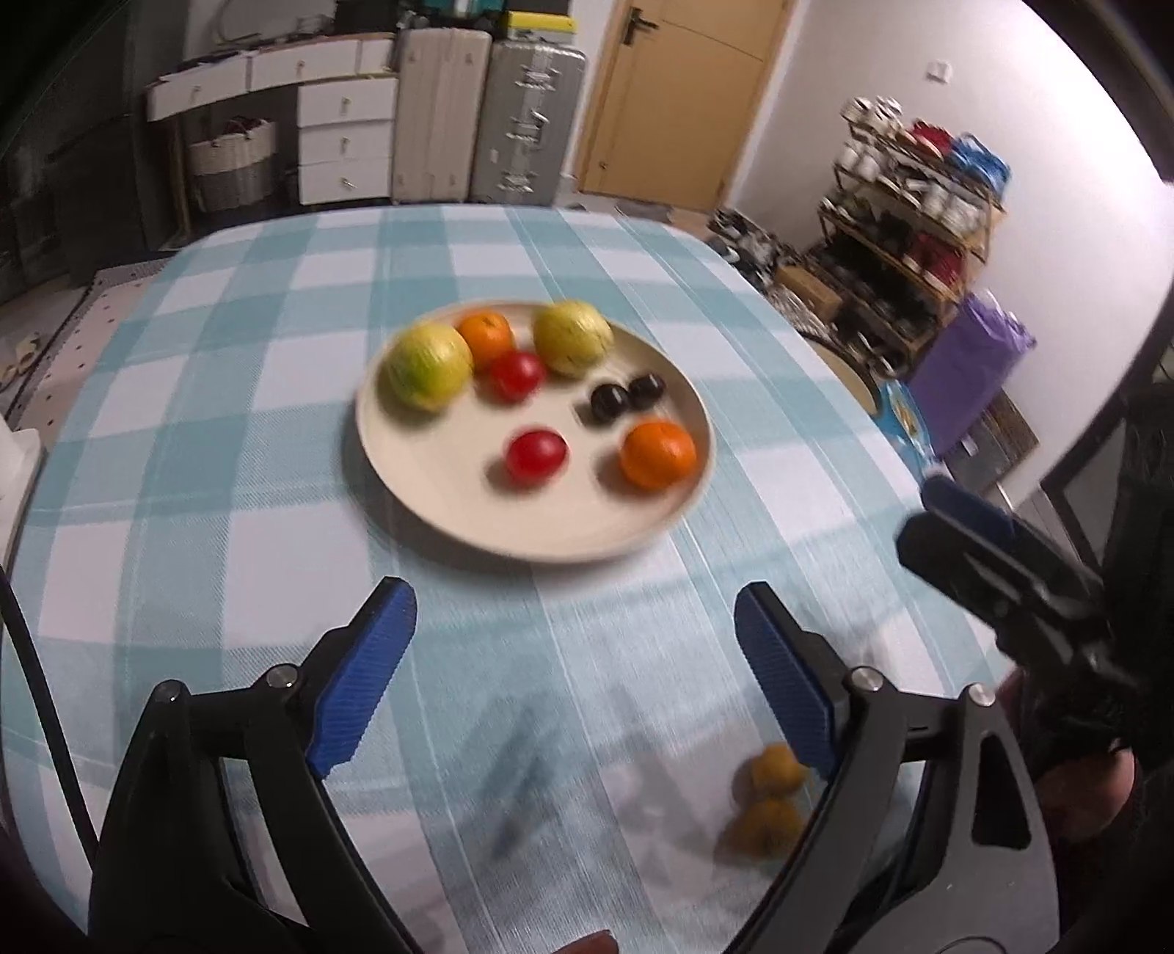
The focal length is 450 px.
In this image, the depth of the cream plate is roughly 23.0 cm.
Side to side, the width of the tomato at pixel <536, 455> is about 3.3 cm.
